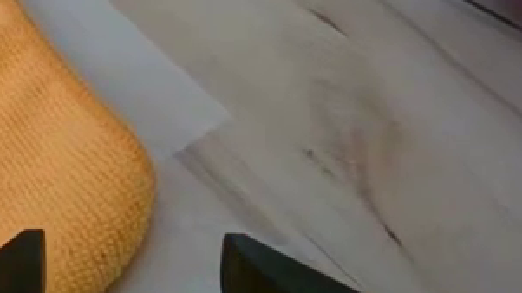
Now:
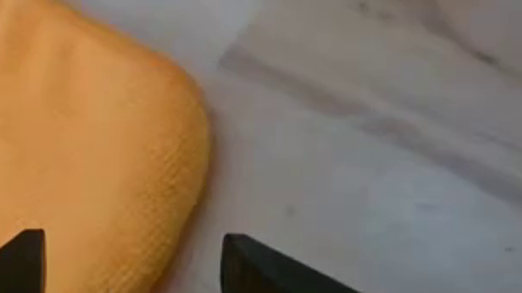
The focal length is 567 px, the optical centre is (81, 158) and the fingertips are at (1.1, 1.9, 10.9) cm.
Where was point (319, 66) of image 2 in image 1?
[261, 192]
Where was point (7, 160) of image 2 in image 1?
out of view
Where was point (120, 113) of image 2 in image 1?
[74, 167]
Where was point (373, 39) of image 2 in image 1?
[310, 184]
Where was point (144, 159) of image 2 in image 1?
[86, 219]
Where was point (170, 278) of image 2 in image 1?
out of view
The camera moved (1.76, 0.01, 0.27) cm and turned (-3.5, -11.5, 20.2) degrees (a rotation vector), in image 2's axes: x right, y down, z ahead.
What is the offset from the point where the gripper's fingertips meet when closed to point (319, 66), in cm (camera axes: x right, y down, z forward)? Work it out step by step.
Match in image 1: (261, 192)
Lens distortion: small
With the camera's turn undone = (261, 192) rotated by (3.5, 11.5, -20.2) degrees = (389, 68)
Disparity in x = 389 - 319 = 70 px
Pixels from centre = 389 - 81 = 308 px
Depth = (focal length × move right - pixels from centre × move ahead) / disparity = (567 × 1.76 - 308 × 0.27) / 70 = (997.92 - 83.16) / 70 = 914.76 / 70 = 13.1 cm
Right of the camera = (x - centre x) × depth / focal length = (319 - 81) × 13.1 / 567 = 5.5 cm
Down from the camera = (y - centre y) × depth / focal length = (66 - 158) × 13.1 / 567 = -2.1 cm
Offset = (right, down, depth) - fingertips = (5.5, -2.1, 13.1) - (1.1, 1.9, 10.9) = (4.4, -4.0, 2.2) cm
Between the fingers? no
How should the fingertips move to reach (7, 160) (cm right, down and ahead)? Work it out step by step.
Match in image 1: out of view, so can't triangulate
Estimated depth ≈ 17.3 cm
Right of the camera = (x - centre x) × depth / focal length = (7 - 81) × 17.3 / 567 = -2.3 cm
Down from the camera = (y - centre y) × depth / focal length = (160 - 158) × 17.3 / 567 = 0.1 cm
Offset = (right, down, depth) - fingertips = (-2.3, 0.1, 17.3) - (1.1, 1.9, 10.9) = (-3.4, -1.8, 6.4) cm
Between the fingers? no
